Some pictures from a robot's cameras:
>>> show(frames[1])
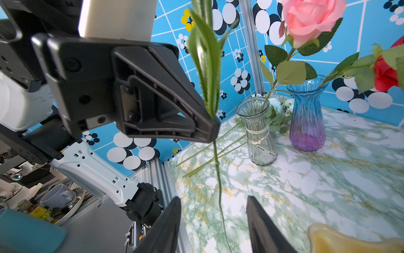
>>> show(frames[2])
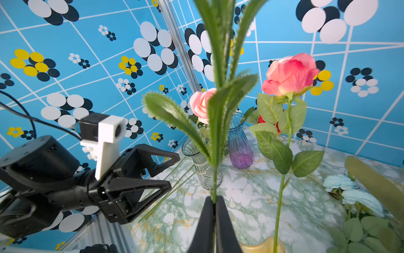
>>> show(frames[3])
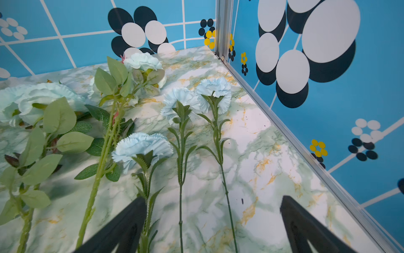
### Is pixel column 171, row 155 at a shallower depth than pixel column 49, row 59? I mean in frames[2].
Yes.

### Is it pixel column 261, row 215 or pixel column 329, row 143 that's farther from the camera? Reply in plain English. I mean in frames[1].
The farther one is pixel column 329, row 143.

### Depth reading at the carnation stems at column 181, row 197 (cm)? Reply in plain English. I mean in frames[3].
Its depth is about 18.8 cm.

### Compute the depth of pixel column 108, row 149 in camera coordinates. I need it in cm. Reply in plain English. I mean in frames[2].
I'd estimate 21.7 cm.

